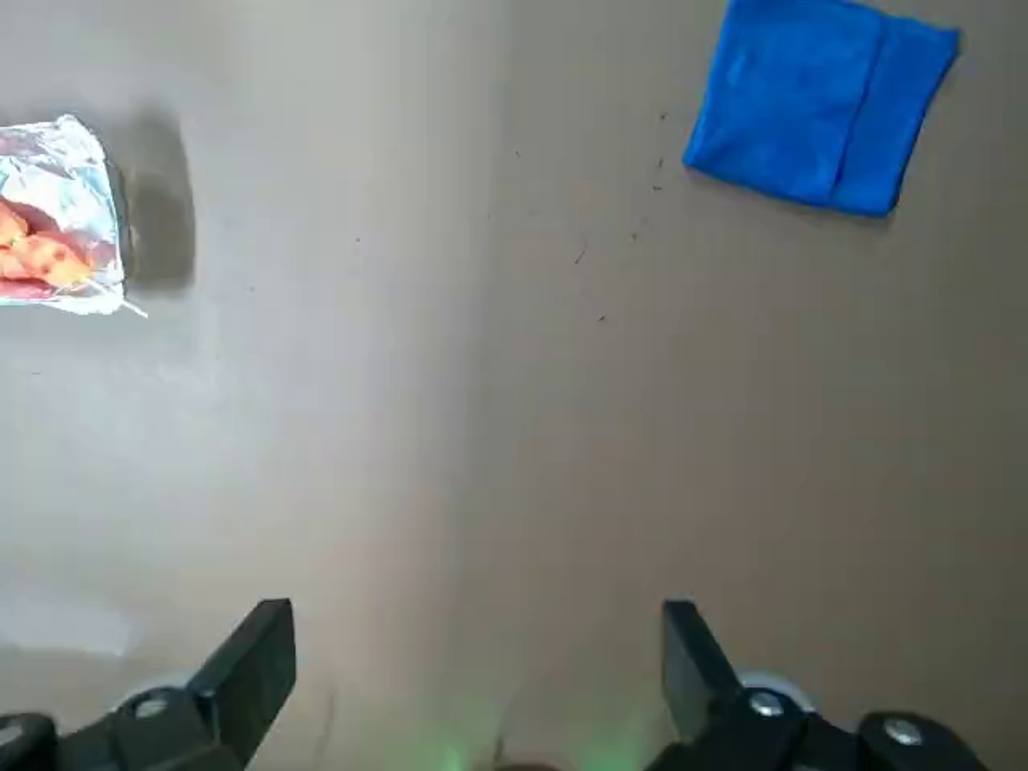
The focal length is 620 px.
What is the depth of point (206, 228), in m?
0.544
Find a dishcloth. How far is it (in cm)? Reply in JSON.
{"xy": [823, 105], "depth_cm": 48.1}
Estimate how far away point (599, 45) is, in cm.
48.8
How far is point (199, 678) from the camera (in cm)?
10.8
